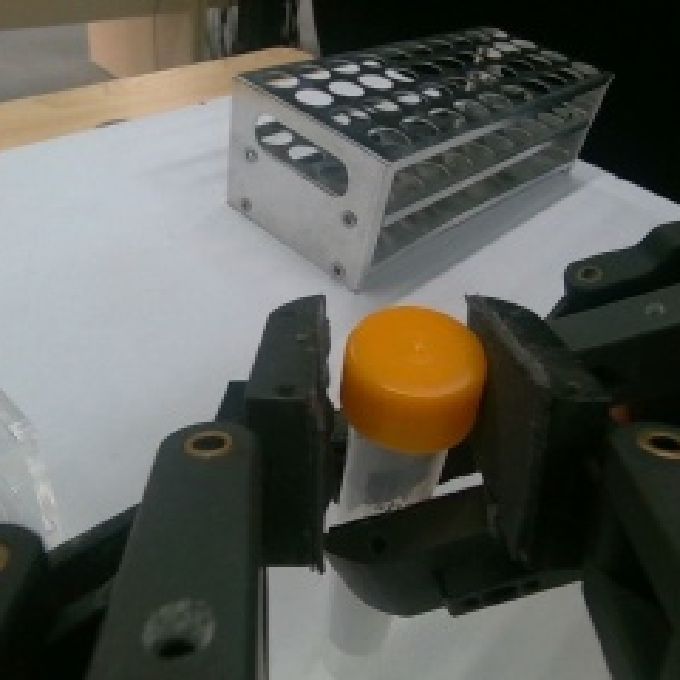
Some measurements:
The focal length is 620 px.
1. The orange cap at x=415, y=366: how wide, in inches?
Somewhere near 0.8 inches.
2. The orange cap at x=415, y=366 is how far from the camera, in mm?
I'd say 94 millimetres.
